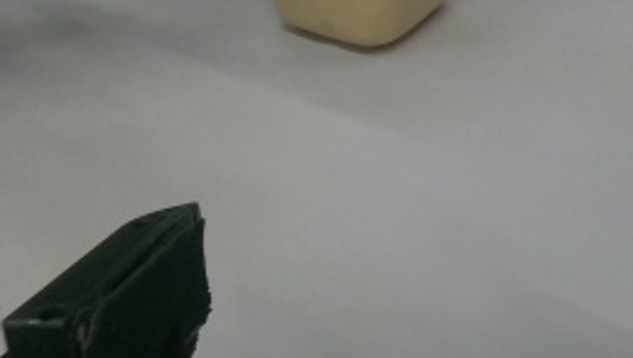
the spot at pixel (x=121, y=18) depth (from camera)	352 mm
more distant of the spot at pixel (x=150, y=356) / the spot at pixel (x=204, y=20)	the spot at pixel (x=204, y=20)
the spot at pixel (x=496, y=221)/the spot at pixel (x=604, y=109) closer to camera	the spot at pixel (x=496, y=221)
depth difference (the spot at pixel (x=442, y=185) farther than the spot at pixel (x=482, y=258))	29 mm
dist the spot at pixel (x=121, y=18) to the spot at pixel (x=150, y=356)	320 mm
